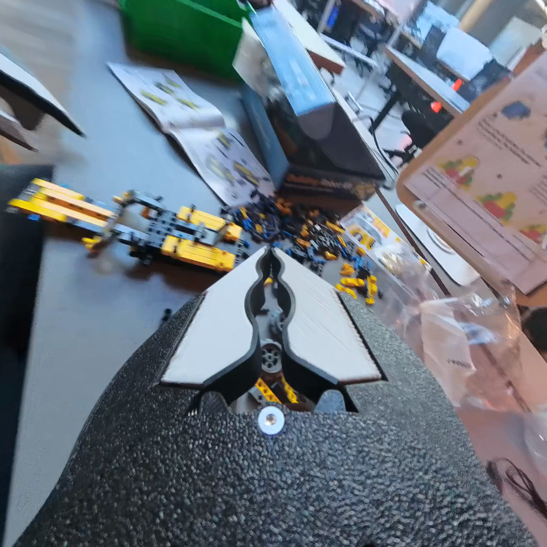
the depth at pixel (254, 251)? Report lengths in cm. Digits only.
31.9
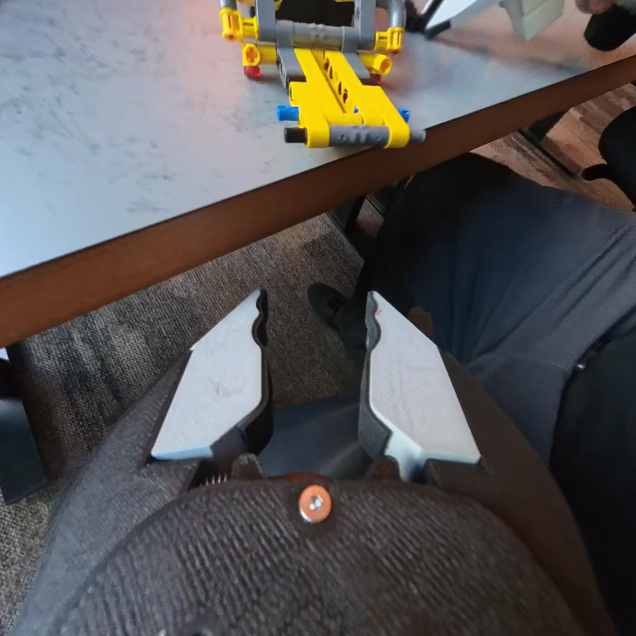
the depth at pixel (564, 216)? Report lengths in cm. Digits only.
21.1
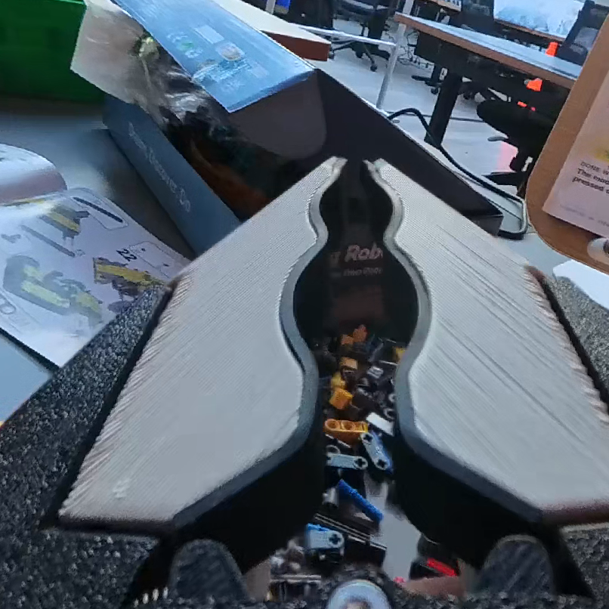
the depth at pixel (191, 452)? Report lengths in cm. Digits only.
7.4
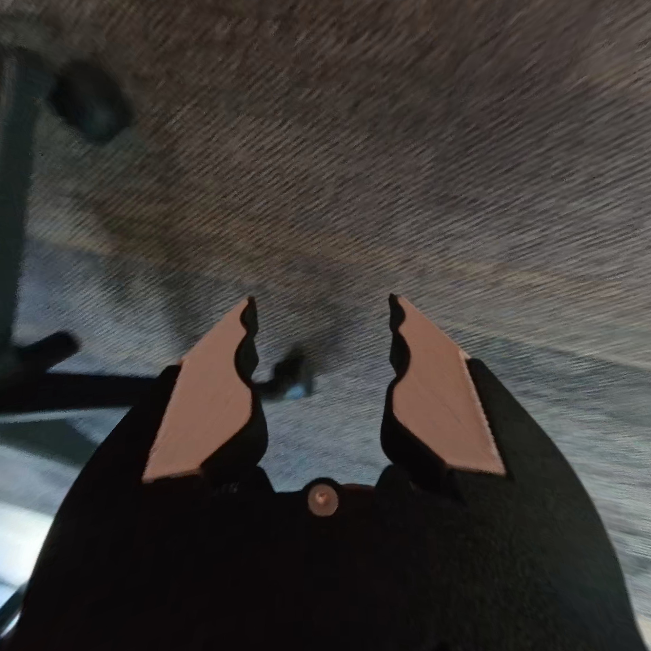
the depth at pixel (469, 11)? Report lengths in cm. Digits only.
23.0
